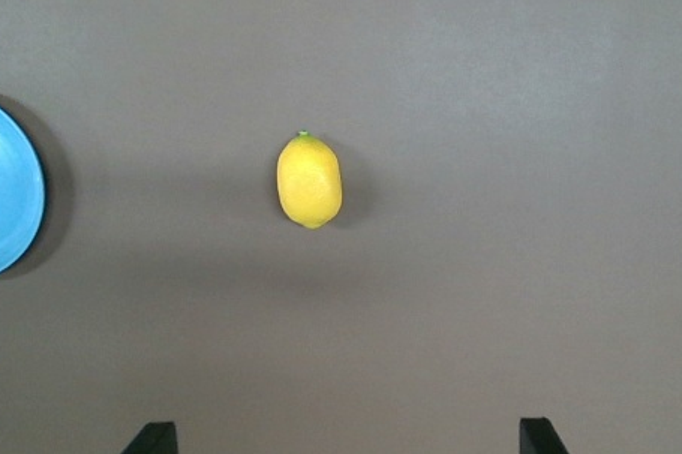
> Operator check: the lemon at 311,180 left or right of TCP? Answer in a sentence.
Relative to my fingers, the lemon at 311,180 is on my left.
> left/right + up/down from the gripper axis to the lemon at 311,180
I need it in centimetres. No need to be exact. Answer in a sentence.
The in-plane displacement from the gripper axis to the lemon at 311,180 amounts to 6 cm to the left and 5 cm up.
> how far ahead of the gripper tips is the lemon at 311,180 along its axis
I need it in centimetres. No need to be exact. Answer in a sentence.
Measured along the approach axis, the fingertips are short of the lemon at 311,180 by 38 cm.
